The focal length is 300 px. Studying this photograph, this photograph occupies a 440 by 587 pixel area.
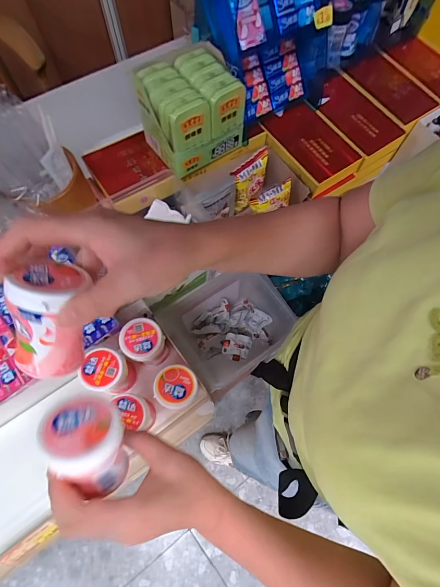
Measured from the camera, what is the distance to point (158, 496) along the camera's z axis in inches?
8.41

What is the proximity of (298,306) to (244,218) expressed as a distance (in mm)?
340

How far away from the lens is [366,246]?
24.9cm

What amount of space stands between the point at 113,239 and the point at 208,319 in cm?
42.3

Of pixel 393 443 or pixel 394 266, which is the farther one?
pixel 394 266

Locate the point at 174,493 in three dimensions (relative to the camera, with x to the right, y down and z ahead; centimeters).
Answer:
(-3.6, 16.4, 22.0)

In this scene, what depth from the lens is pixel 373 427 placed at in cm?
17.6

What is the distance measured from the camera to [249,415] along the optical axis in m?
1.009

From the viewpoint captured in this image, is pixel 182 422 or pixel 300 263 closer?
pixel 300 263

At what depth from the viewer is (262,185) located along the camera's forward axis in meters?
0.566

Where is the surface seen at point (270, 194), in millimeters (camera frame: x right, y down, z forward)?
(89, -158, 519)

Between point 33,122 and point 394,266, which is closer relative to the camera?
point 394,266

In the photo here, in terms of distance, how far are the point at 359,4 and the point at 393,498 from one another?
29.99 inches

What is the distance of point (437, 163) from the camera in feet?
0.743

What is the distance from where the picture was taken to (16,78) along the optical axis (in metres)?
1.211

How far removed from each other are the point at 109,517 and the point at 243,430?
555 mm

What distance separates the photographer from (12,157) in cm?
41.2

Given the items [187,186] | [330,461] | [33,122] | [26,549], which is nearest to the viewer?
[330,461]

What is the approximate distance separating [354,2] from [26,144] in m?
0.603

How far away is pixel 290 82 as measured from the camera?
564mm

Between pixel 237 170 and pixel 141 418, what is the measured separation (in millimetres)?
414

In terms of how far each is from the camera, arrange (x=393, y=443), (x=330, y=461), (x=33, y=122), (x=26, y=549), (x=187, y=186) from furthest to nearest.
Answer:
(x=187, y=186) > (x=33, y=122) > (x=26, y=549) > (x=330, y=461) > (x=393, y=443)

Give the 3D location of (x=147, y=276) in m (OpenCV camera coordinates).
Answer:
(-0.049, -0.009, 0.212)
